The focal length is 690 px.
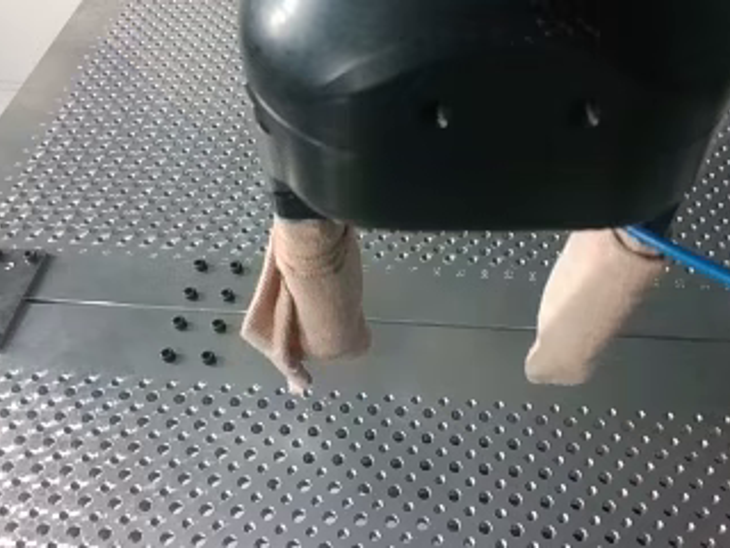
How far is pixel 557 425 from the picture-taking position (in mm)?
477

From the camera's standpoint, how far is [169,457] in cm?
48.0

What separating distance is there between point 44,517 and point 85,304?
174 millimetres

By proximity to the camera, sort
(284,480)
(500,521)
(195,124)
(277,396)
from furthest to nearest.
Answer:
(195,124) → (277,396) → (284,480) → (500,521)

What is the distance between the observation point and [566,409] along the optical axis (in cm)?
48.5

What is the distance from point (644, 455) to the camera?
1.505ft

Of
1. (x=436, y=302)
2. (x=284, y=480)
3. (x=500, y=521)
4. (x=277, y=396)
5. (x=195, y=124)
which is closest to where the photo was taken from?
(x=500, y=521)

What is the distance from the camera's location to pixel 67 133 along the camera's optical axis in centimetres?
71.9

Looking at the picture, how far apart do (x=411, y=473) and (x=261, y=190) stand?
1.020 feet

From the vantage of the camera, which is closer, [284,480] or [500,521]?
[500,521]

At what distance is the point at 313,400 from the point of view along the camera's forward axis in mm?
502

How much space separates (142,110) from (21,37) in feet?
3.111

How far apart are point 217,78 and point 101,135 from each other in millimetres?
138

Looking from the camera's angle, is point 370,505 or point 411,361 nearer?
point 370,505

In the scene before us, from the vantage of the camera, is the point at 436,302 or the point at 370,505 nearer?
the point at 370,505

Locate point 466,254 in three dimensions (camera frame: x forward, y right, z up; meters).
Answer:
(0.586, 0.087, 0.017)

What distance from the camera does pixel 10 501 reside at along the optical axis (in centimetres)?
46.7

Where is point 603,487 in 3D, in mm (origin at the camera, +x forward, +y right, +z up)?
(446, 158, -141)

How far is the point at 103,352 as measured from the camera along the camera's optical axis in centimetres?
54.0

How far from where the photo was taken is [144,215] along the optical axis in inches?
25.04

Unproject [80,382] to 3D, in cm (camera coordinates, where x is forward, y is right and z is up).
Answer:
(52.3, -20.7, -8.0)

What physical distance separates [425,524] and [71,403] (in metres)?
0.267

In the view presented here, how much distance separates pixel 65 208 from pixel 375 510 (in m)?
0.400
